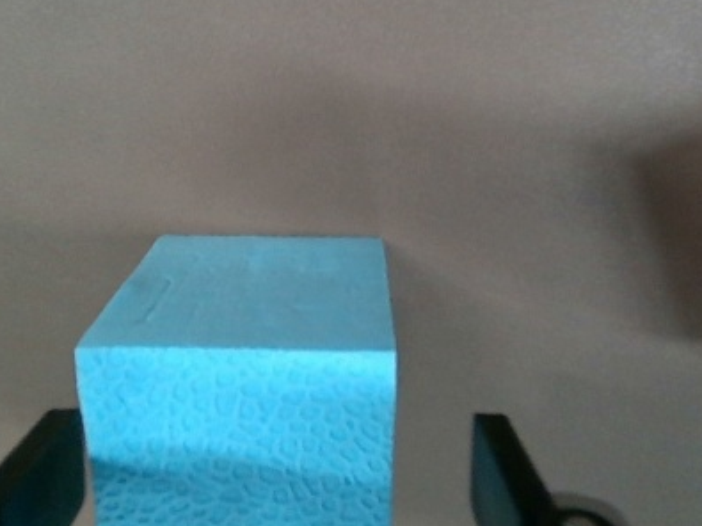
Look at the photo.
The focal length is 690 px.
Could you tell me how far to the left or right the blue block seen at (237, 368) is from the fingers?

0.006 metres to the left.

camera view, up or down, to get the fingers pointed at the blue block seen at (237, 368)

Up.

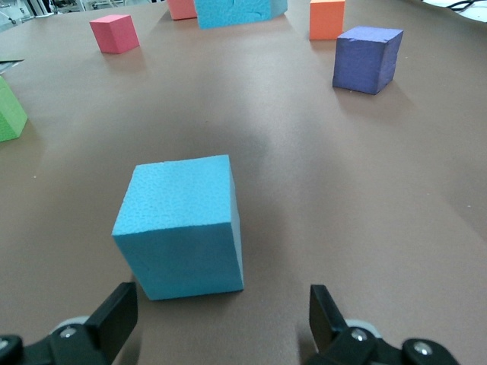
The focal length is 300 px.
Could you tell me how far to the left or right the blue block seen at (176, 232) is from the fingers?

0.024 metres to the left.

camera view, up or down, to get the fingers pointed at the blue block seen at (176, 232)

Up.

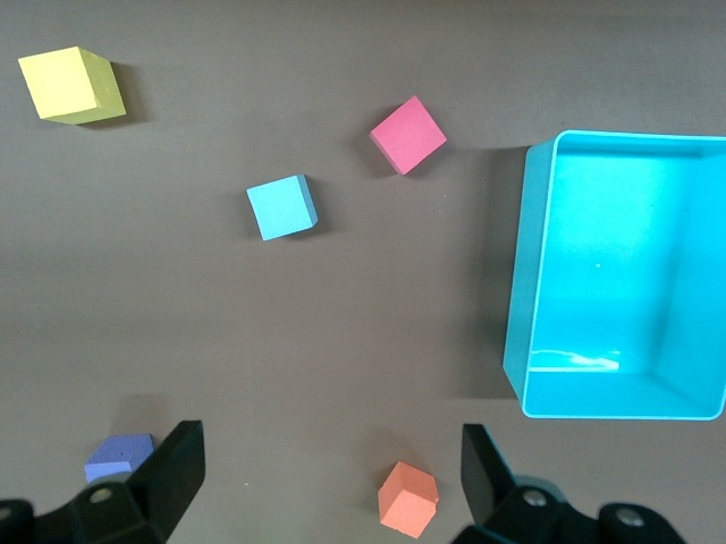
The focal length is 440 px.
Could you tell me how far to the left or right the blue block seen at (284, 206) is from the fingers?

0.076 metres to the left.

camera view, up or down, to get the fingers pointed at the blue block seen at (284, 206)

Up.

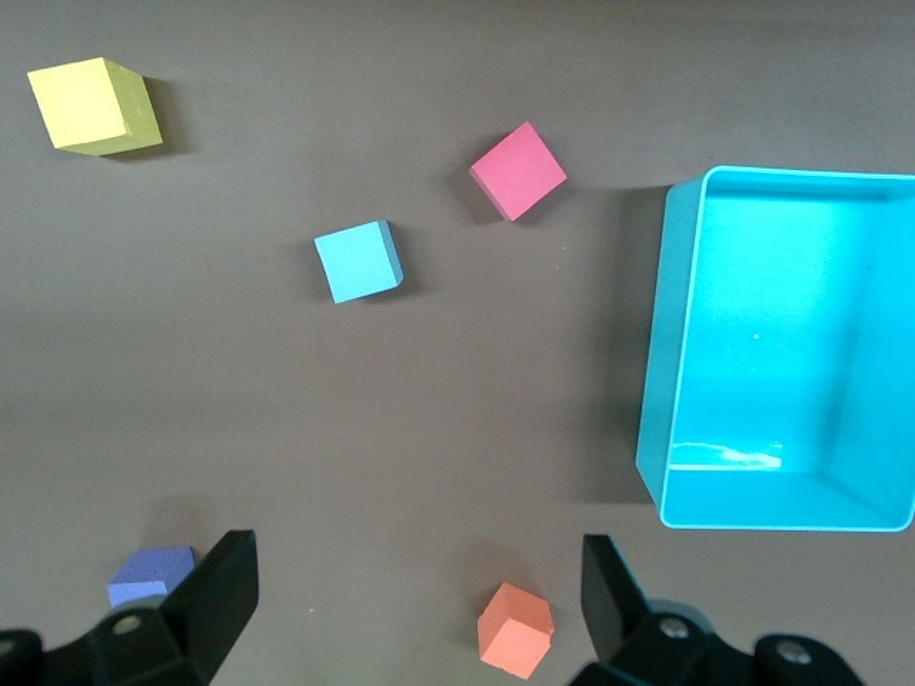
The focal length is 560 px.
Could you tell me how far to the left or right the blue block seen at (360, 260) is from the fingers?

0.073 metres to the left.

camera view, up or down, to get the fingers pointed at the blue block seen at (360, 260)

Up.

